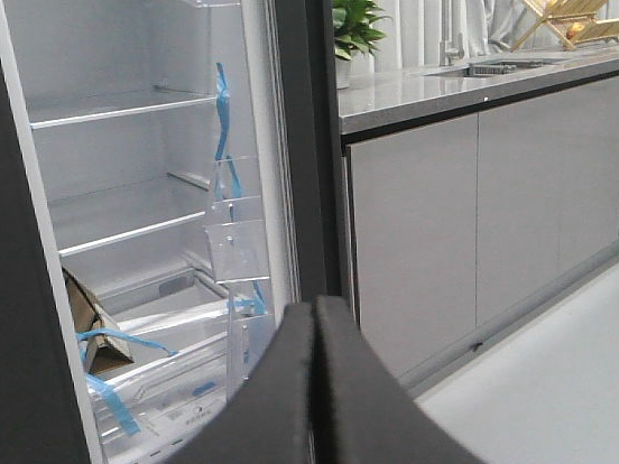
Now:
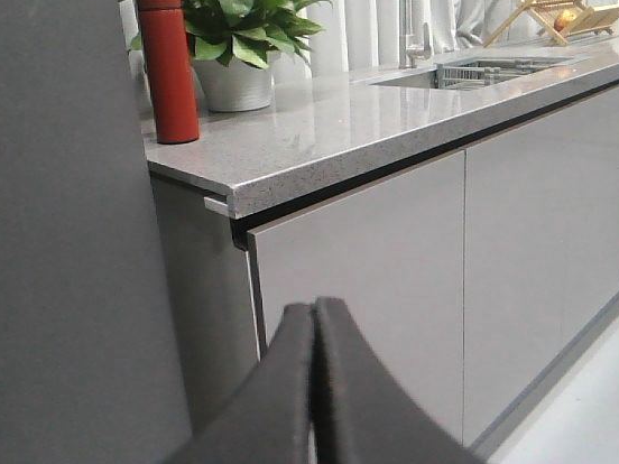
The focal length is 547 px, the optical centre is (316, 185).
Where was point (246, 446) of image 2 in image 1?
on the gripper
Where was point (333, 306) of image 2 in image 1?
on the gripper
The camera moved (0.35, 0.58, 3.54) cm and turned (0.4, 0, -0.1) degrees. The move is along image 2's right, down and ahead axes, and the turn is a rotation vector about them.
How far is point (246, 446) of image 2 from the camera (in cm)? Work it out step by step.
In image 1: it moves with the camera, so can't triangulate
Depth ≈ 6.6 cm
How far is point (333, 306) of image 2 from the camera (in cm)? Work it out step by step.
In image 1: it moves with the camera, so can't triangulate
Depth ≈ 10.7 cm
